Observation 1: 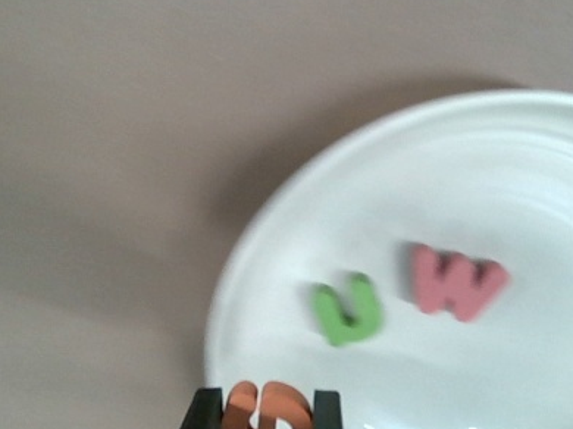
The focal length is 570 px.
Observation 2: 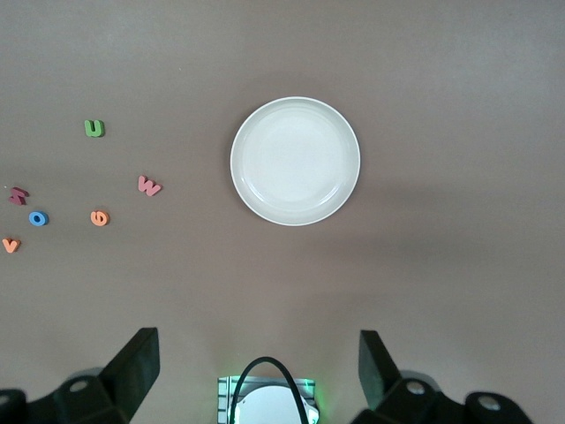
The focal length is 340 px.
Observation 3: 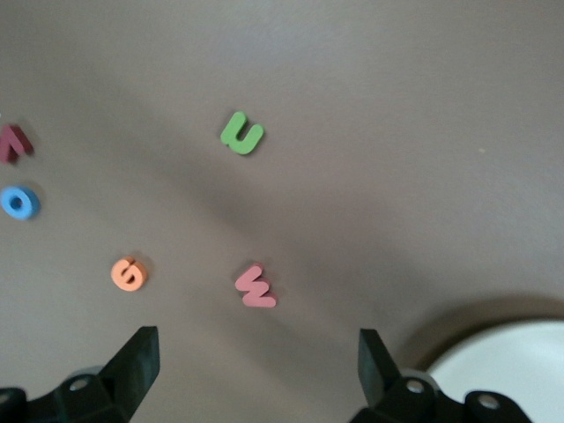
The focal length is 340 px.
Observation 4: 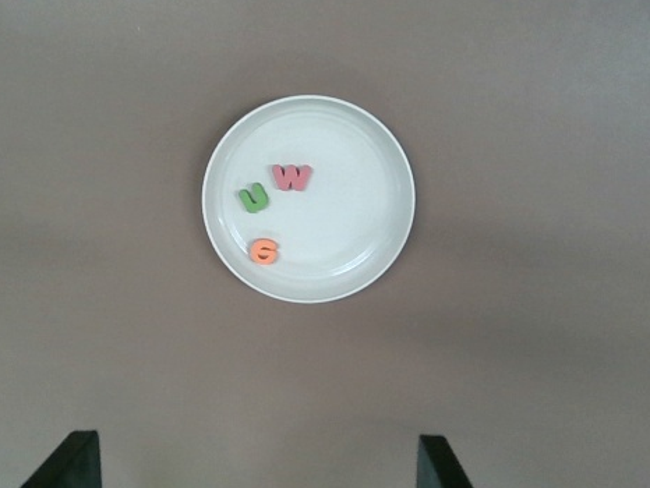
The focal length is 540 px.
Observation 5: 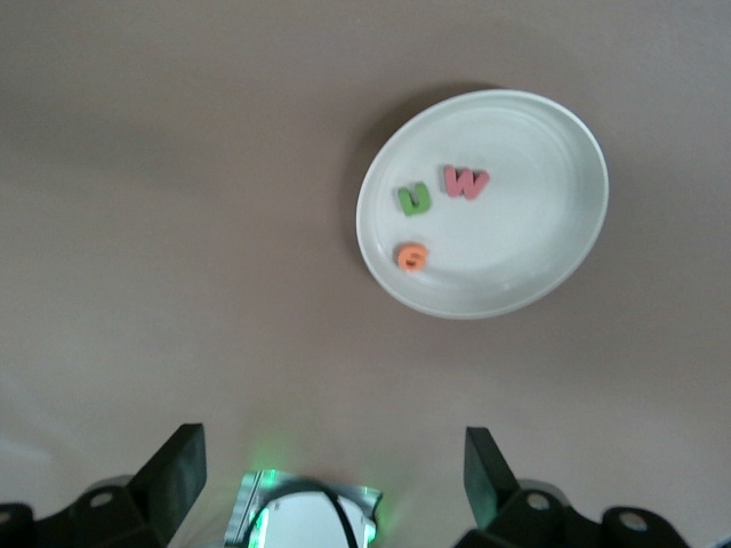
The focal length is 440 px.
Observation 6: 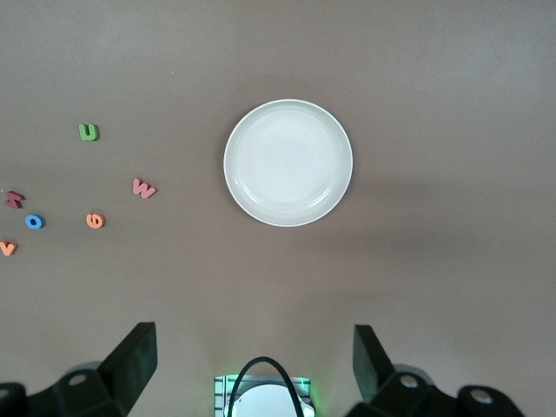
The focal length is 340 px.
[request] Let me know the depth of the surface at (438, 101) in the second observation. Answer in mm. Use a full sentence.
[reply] By my estimate, the surface at (438, 101) in the second observation is 520 mm from the camera.
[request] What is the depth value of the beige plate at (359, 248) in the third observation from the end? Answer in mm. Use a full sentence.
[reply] The depth of the beige plate at (359, 248) in the third observation from the end is 539 mm.
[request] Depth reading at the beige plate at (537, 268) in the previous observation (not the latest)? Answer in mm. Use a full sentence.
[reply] The beige plate at (537, 268) in the previous observation (not the latest) lies at roughly 395 mm from the camera.
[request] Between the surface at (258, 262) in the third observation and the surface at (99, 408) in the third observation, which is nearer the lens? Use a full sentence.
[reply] Between the surface at (99, 408) in the third observation and the surface at (258, 262) in the third observation, the lens is nearest to the surface at (99, 408) in the third observation.
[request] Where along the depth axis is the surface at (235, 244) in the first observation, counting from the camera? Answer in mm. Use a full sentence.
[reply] The picture puts the surface at (235, 244) in the first observation at a depth of 213 mm.
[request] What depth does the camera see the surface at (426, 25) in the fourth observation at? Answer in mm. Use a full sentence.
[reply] Relative to the camera, the surface at (426, 25) in the fourth observation sits at a depth of 482 mm.
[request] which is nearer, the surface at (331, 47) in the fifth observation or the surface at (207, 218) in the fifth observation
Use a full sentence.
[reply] Between the surface at (331, 47) in the fifth observation and the surface at (207, 218) in the fifth observation, the one that comes first in depth is the surface at (331, 47) in the fifth observation.
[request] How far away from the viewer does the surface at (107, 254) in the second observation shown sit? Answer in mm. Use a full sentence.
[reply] The camera sees the surface at (107, 254) in the second observation shown at a depth of 588 mm.
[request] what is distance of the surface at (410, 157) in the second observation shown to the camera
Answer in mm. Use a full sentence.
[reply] The distance from the camera to the surface at (410, 157) in the second observation shown is 547 mm.
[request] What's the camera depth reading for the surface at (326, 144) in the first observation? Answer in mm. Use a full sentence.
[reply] The distance from the camera to the surface at (326, 144) in the first observation comes out to 199 mm.
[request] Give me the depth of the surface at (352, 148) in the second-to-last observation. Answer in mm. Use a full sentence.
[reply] Along the camera's viewing axis, the surface at (352, 148) in the second-to-last observation is 343 mm out.
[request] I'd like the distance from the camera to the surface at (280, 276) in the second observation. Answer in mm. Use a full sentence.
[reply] The distance from the camera to the surface at (280, 276) in the second observation is 610 mm.
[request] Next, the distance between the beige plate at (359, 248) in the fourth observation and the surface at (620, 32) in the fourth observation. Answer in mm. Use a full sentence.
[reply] Measured in 3D, the distance from the beige plate at (359, 248) in the fourth observation to the surface at (620, 32) in the fourth observation is 303 mm.
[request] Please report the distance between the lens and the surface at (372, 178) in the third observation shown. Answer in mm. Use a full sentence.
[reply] The estimated depth of the surface at (372, 178) in the third observation shown from the camera is 237 mm.
